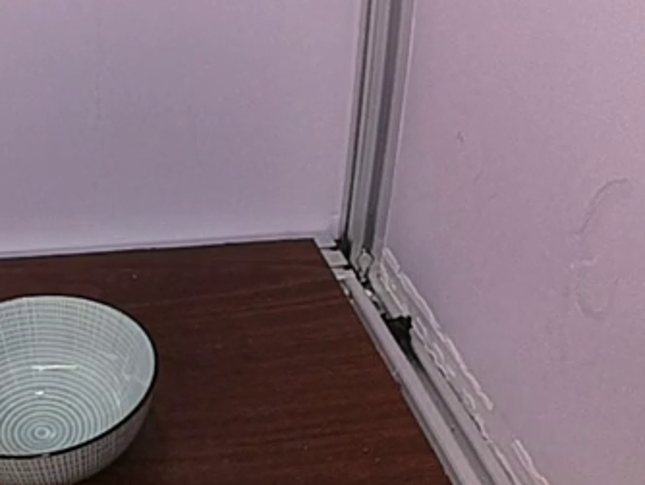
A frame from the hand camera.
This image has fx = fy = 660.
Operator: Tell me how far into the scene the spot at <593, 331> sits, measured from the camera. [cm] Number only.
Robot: 29.8
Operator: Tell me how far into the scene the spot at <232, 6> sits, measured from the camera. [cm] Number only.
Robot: 41.5
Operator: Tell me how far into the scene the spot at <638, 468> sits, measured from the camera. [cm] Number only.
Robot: 26.9
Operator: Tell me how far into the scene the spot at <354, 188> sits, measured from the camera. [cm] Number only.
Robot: 48.8
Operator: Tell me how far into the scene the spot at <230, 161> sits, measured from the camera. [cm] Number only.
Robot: 46.7
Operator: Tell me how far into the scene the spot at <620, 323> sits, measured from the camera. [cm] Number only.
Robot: 28.1
